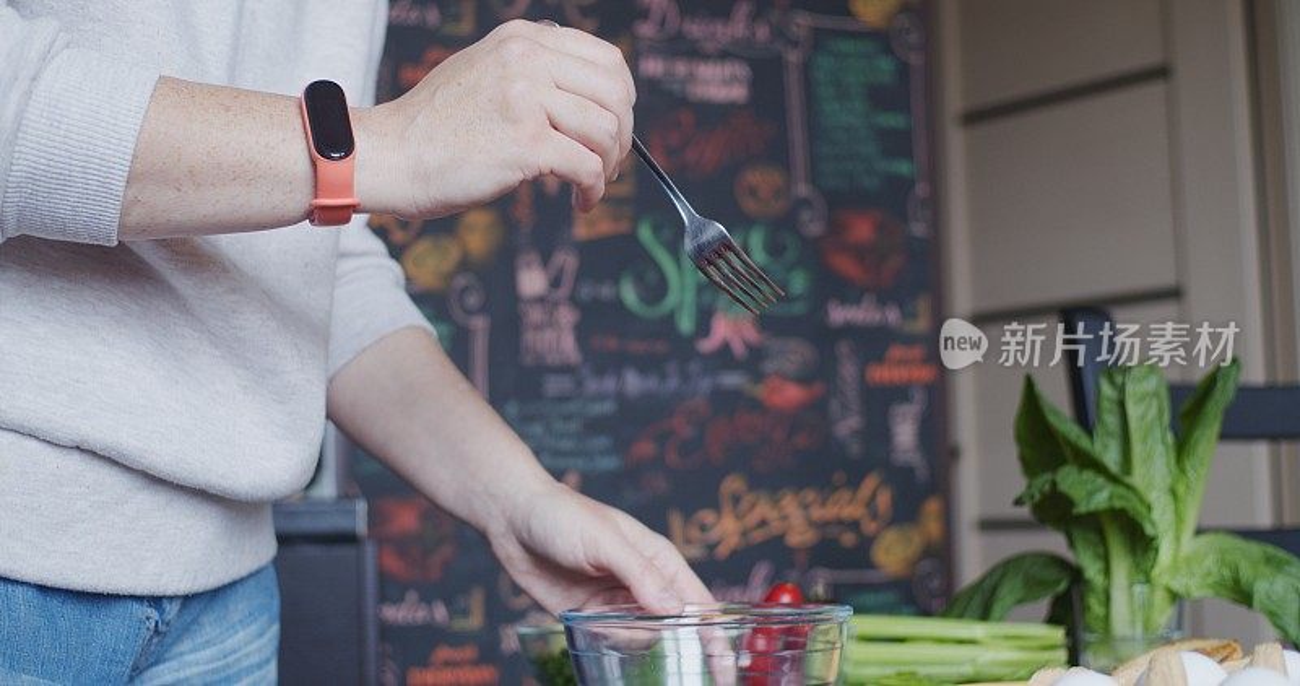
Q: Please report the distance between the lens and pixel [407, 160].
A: Approximately 1.15 m.
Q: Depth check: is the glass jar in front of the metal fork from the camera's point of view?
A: No.
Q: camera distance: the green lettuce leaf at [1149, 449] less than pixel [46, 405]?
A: No.
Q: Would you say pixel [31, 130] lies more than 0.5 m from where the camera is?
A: Yes.
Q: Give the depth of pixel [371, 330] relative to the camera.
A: Approximately 1.45 m.
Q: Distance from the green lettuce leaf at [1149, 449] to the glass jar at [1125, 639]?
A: Approximately 0.22 m.
